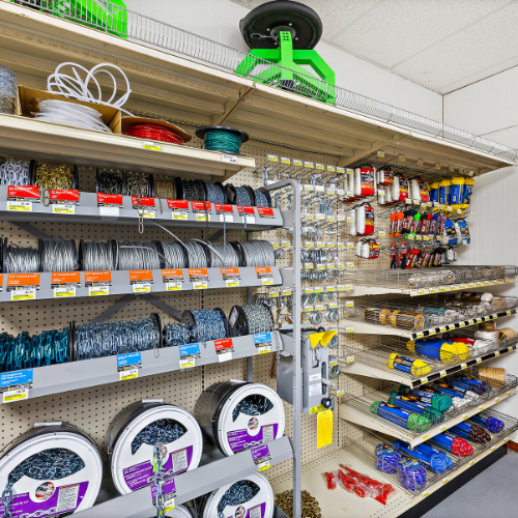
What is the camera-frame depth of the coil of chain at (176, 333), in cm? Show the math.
Opposite edges: (162, 334), (193, 334)
True span across the line of sight ≈ 15.6 cm
Span in pixels = 193 - 162 = 31 px
Focal length ≈ 330 px
Distance from the camera = focal length * true span / span in pixels = 330 * 15.6 / 31 = 166.1 cm
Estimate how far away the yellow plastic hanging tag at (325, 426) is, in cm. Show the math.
Opposite edges: (324, 410), (324, 446)
True span across the line of sight ≈ 22.7 cm
Span in pixels = 446 - 410 = 36 px
Distance from the camera = focal length * true span / span in pixels = 330 * 22.7 / 36 = 208.1 cm
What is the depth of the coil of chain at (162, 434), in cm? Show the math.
Opposite edges: (131, 444), (185, 427)
True span across the line of sight ≈ 28.8 cm
Span in pixels = sqrt((185 - 131)^2 + (444 - 427)^2) = 57 px
Distance from the camera = focal length * true span / span in pixels = 330 * 28.8 / 57 = 166.7 cm
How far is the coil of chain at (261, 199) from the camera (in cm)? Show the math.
Opposite edges: (258, 188), (258, 206)
True span across the line of sight ≈ 11.4 cm
Span in pixels = 206 - 188 = 18 px
Distance from the camera = focal length * true span / span in pixels = 330 * 11.4 / 18 = 209.0 cm
